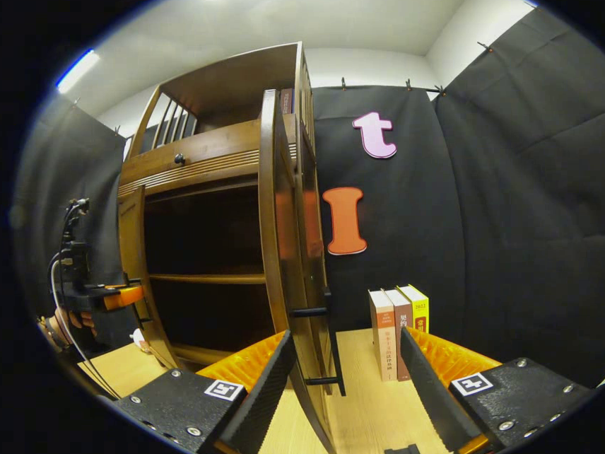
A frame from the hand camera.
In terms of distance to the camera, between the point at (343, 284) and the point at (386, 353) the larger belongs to the point at (343, 284).
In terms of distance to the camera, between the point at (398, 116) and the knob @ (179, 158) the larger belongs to the point at (398, 116).
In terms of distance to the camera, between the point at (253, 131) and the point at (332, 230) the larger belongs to the point at (332, 230).
